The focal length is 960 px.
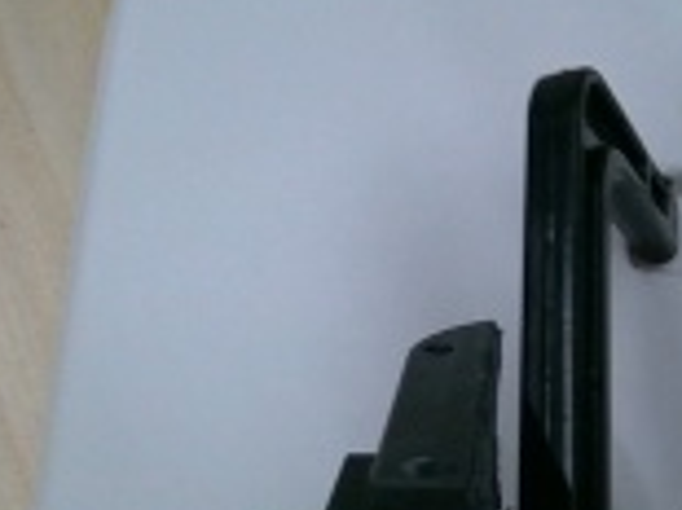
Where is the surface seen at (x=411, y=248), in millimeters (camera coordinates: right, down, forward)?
(11, -1, 146)

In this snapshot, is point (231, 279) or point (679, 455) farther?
point (231, 279)

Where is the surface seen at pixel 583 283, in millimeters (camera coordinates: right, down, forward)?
(22, 2, 83)

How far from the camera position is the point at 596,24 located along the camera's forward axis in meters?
0.154

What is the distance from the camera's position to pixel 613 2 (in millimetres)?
155

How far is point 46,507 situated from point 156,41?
74 mm

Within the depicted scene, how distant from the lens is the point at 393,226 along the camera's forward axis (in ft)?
0.484

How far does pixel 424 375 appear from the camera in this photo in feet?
0.299

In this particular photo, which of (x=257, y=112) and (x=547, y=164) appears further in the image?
(x=257, y=112)

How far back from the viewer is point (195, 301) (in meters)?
0.147

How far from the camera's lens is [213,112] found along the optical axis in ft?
0.516

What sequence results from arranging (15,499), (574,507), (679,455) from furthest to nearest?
1. (15,499)
2. (679,455)
3. (574,507)

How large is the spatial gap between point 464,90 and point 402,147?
0.014m

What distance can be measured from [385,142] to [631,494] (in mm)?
66

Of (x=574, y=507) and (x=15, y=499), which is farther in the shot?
(x=15, y=499)

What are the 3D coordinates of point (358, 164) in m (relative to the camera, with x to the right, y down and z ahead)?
(0.003, -0.014, 0.151)

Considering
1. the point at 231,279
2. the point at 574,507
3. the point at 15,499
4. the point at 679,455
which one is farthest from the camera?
the point at 15,499

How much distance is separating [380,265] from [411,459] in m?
0.071

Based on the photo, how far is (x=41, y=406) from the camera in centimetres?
17.3

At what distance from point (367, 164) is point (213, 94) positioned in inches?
1.07

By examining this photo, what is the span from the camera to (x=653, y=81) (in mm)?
150

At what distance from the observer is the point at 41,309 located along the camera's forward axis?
7.06 inches

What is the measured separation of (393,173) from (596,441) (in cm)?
7.7
